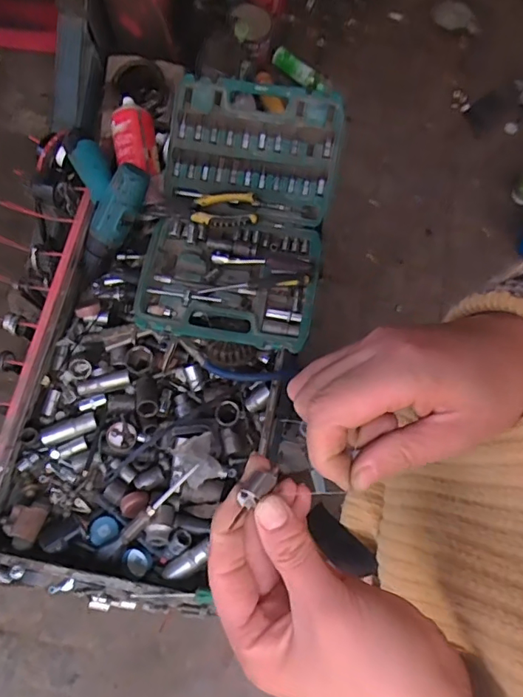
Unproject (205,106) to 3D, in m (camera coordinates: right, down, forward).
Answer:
(-0.078, -0.339, 0.709)

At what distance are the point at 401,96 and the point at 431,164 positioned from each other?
0.333m

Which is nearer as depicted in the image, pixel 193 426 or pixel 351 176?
pixel 193 426

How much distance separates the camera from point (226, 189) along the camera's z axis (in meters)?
0.736

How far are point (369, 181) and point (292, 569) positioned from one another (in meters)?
1.432

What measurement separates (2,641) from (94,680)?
239mm

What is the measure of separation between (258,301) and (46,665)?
1073mm

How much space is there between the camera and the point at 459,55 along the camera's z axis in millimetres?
1664

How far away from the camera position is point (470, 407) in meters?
0.232

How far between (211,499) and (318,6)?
150.2 cm

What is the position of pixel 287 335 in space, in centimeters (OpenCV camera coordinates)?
(3.6, -1.8, 69.0)

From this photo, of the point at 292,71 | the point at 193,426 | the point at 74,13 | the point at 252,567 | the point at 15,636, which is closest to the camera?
the point at 252,567

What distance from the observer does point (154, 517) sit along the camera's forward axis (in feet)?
2.157

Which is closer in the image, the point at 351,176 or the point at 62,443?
the point at 62,443

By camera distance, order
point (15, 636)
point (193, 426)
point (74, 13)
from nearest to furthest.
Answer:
point (193, 426) < point (15, 636) < point (74, 13)

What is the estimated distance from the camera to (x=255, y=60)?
144.8 cm

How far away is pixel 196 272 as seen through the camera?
719 mm

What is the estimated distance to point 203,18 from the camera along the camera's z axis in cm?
143.2

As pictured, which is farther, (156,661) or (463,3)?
(463,3)

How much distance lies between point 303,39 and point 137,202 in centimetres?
117.3

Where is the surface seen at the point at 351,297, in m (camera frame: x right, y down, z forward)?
(0.253, -0.144, 1.416)

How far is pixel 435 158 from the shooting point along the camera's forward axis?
160.2 cm

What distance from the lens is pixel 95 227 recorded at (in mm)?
717
